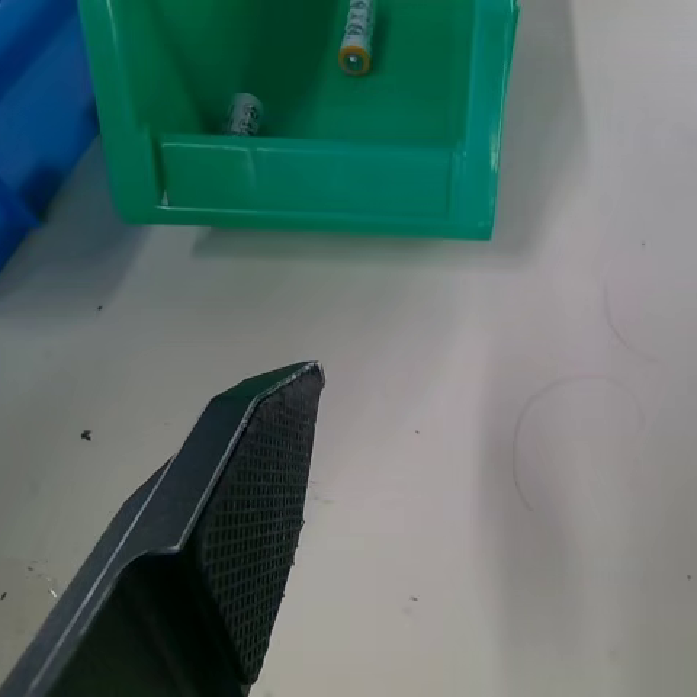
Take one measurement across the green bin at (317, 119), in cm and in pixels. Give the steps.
Actual span ≈ 12.2 cm
Endpoints: (100, 119), (501, 119)
Span in the image = 501 - 100 = 401 px
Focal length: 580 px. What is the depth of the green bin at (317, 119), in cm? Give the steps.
Depth = focal length * actual span / span in the image = 580 * 12.2 / 401 = 17.6 cm
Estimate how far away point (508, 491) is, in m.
0.162
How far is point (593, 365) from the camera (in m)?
0.182
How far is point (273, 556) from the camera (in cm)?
7.5
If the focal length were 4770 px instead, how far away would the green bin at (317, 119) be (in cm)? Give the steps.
Depth = focal length * actual span / span in the image = 4770 * 12.2 / 401 = 145.1 cm
